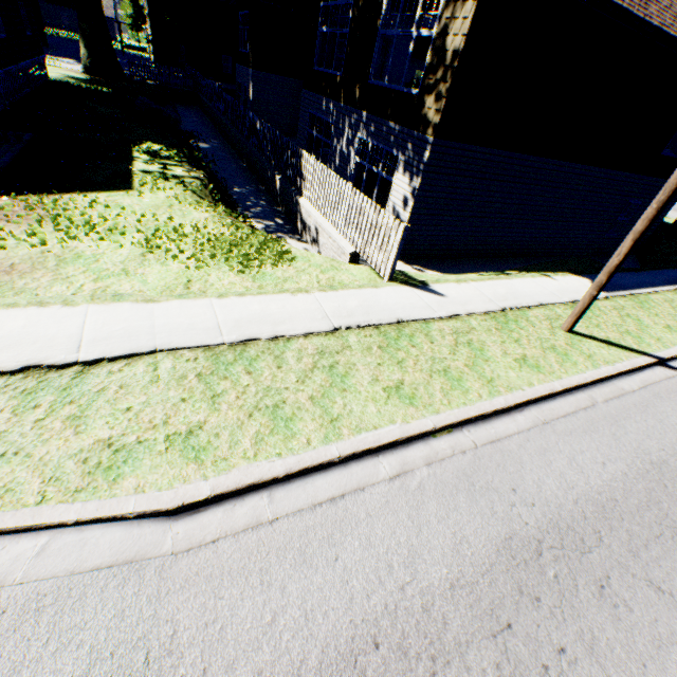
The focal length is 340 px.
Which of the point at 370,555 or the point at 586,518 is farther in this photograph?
the point at 586,518

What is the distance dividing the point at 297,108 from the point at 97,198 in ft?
71.1

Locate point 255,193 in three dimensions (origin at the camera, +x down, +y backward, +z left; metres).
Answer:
(-5.85, -13.62, 3.34)

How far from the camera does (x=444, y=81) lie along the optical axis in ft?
27.3

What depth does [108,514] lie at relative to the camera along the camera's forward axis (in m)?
2.84

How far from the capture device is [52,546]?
8.75 ft

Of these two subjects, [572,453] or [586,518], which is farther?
[572,453]

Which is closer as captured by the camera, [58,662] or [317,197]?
[58,662]

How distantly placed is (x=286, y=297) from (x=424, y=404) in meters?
2.99

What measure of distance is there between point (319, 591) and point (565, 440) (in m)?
3.87

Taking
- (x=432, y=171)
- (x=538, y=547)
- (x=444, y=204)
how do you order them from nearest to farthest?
(x=538, y=547) < (x=432, y=171) < (x=444, y=204)

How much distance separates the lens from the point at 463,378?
16.9 feet

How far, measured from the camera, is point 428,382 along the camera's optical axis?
4.93 metres

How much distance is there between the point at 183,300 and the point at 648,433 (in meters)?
7.46

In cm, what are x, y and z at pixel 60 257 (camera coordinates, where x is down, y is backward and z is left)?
(-139, -580, 476)

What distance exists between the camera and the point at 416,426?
166 inches

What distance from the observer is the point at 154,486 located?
3.09 meters

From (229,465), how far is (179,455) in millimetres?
501

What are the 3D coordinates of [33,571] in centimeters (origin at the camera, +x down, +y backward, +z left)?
(174, -253, 228)

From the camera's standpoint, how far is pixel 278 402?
13.5 ft

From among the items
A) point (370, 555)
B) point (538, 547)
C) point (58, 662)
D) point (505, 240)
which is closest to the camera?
point (58, 662)

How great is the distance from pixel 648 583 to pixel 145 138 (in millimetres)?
17717

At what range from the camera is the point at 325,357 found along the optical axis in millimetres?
4930
